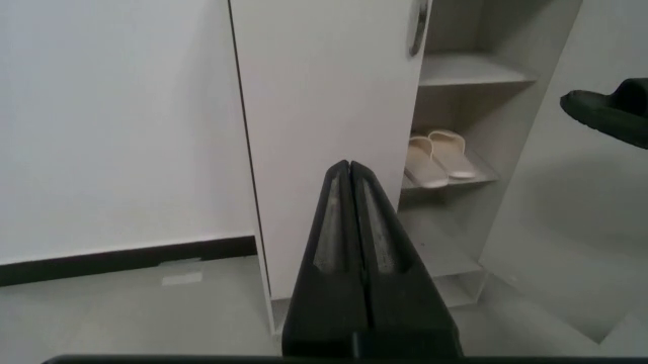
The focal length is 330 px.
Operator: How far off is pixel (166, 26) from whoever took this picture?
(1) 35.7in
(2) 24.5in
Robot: 2
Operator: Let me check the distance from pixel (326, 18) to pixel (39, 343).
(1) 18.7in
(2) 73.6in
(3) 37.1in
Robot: 3
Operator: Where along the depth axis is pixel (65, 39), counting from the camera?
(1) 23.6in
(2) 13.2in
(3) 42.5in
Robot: 1
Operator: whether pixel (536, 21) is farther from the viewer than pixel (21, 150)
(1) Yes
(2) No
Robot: 2
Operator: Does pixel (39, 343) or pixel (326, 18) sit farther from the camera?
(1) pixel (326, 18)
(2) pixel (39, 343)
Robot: 2
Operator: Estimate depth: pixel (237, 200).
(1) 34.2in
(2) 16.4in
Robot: 1
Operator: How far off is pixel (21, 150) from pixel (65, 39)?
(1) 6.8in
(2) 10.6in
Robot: 2
